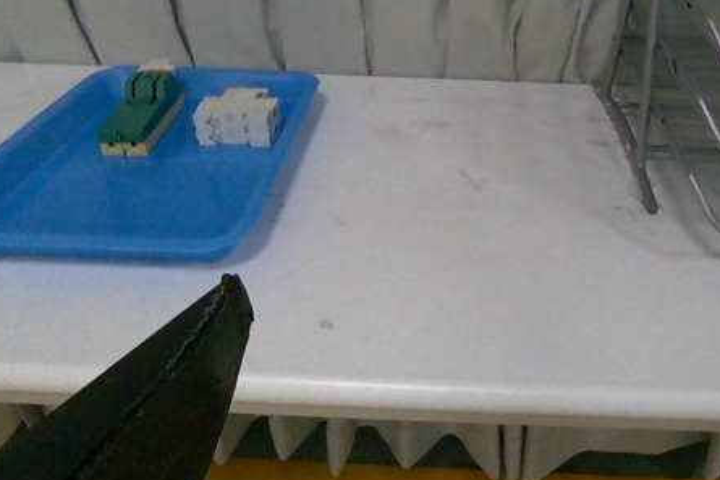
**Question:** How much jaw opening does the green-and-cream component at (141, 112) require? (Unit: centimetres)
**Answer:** 5.9 cm

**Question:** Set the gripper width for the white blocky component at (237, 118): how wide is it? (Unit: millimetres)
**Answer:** 86 mm

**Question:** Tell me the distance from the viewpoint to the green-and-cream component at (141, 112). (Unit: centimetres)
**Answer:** 66.5 cm

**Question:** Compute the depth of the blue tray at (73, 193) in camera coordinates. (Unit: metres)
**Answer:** 0.580 m

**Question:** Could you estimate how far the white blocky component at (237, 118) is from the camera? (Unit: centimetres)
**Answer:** 65.2 cm

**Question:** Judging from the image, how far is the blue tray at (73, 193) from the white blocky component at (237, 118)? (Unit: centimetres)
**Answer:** 16.2 cm

